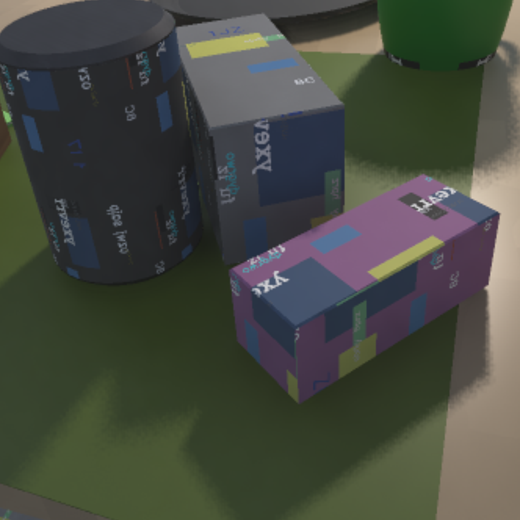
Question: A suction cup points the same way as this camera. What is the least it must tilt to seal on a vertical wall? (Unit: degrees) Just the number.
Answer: 39

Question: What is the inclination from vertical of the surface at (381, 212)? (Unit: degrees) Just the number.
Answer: 90

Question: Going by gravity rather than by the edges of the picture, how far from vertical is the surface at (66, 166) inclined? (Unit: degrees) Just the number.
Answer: 0

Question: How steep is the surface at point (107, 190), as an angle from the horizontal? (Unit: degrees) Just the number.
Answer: 90

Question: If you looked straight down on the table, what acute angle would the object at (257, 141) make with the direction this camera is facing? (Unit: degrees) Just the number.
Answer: 11

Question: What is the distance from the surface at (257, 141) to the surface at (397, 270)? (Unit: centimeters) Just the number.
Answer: 7.8

